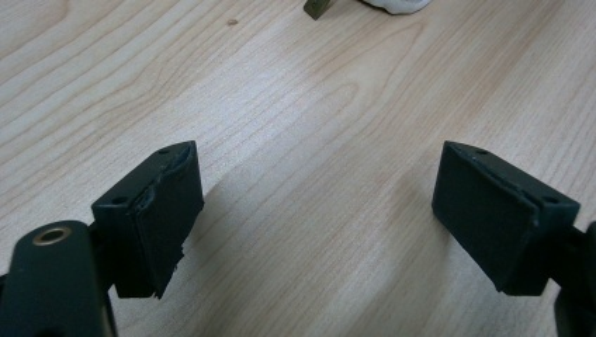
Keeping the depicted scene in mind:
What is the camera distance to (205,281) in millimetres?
93

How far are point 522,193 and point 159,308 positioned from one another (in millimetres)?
98

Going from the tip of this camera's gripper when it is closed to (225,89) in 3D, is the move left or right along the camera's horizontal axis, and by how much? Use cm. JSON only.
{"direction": "left", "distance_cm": 3.4}

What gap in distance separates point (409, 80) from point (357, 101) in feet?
0.082

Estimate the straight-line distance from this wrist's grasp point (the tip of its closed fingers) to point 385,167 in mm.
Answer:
27

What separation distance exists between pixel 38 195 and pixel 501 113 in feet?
0.568

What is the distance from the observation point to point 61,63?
0.128m

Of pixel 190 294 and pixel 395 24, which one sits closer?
pixel 190 294

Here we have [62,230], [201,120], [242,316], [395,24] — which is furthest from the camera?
[395,24]

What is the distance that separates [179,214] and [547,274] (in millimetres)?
85

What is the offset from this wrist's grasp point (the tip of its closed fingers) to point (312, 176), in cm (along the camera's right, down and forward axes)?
(0.0, 0.7, 0.0)

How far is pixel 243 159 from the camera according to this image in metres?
0.110

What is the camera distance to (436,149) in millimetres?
113

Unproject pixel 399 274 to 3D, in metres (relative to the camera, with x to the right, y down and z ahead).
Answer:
(0.032, 0.033, 0.094)

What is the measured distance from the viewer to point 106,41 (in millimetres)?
133

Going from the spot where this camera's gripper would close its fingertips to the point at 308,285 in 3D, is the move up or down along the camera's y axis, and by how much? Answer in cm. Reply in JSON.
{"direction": "down", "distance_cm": 4.0}

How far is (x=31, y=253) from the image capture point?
0.187 feet

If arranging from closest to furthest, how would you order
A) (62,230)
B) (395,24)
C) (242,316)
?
(62,230) < (242,316) < (395,24)

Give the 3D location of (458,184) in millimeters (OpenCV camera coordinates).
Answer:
(42, 4, 79)

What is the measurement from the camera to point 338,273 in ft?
0.310

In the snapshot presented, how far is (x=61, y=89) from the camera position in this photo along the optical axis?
0.122m

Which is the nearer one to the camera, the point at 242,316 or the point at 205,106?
the point at 242,316

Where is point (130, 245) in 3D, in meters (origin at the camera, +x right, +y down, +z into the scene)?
(-0.035, 0.016, 0.063)

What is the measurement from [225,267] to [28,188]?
0.075 metres

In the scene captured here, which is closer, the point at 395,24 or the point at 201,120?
the point at 201,120

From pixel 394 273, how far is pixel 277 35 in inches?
4.24

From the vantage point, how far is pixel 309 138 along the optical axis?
0.374ft
